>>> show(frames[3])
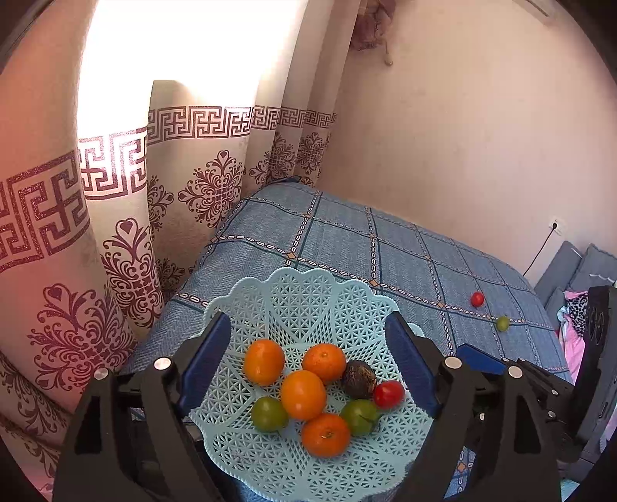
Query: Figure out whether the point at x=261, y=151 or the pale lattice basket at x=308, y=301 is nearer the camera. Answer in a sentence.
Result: That's the pale lattice basket at x=308, y=301.
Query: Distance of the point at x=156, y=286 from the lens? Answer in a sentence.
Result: The camera is 20.6 cm from the point at x=156, y=286.
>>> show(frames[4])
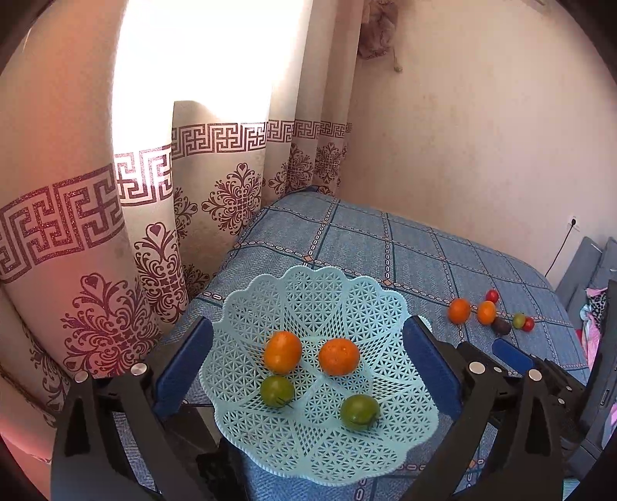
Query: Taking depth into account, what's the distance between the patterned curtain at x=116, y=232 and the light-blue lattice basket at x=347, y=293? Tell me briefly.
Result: Around 23.3 cm.
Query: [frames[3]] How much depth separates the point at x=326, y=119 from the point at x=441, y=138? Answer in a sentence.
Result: The point at x=441, y=138 sits 21.9 cm further back.
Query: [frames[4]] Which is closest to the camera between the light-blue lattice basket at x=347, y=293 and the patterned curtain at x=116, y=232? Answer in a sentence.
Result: The nearer one is the patterned curtain.
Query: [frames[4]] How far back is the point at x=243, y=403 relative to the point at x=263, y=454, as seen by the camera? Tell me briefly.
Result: 4.6 cm, approximately.
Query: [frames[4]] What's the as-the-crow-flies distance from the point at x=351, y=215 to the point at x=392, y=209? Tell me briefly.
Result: Roughly 72.9 cm.
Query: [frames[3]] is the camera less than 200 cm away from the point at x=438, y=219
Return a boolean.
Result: true
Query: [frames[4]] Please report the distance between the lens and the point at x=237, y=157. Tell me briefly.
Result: 35.0 cm.
